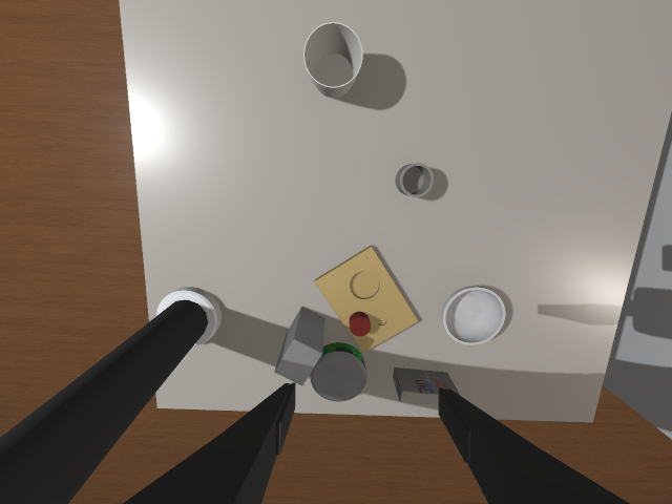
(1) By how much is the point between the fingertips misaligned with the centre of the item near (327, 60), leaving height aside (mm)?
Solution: About 223 mm
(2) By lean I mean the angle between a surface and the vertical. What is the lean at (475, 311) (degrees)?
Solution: About 89°
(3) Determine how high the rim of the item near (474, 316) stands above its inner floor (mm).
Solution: About 26 mm
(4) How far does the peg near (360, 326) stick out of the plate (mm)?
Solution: About 20 mm
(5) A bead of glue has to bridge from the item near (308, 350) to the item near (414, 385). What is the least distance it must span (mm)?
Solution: About 137 mm
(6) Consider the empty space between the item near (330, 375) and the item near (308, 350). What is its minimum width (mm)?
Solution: About 16 mm
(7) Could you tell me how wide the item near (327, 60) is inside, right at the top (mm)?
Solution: About 62 mm
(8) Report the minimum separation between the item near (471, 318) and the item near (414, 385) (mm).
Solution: About 65 mm
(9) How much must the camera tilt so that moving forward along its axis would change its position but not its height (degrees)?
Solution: About 77°
